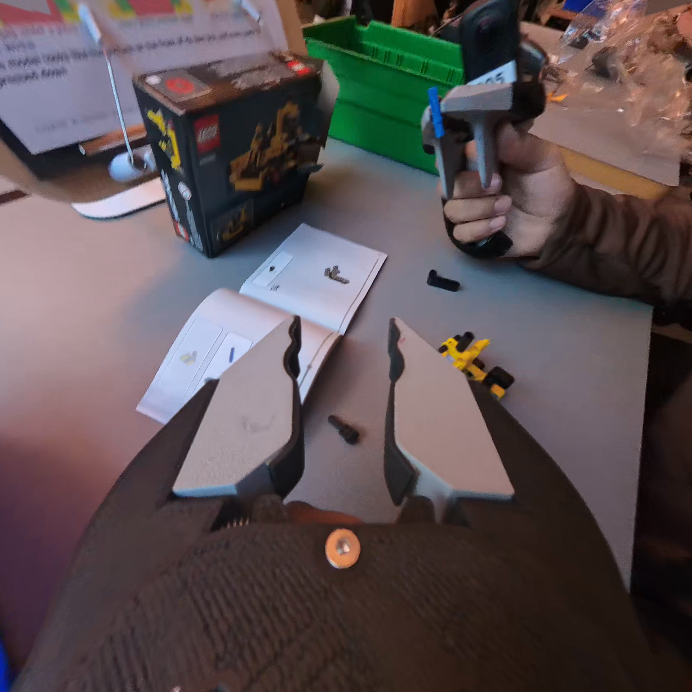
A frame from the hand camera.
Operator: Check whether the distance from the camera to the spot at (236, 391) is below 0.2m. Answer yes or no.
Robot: Yes
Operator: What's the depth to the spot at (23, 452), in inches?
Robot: 6.7
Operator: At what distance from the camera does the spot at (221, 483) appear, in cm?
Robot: 6.4
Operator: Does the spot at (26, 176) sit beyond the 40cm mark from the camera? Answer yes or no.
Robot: No
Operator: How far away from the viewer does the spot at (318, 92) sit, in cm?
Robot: 25.9
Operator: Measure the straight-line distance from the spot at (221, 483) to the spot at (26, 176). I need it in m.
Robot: 0.264
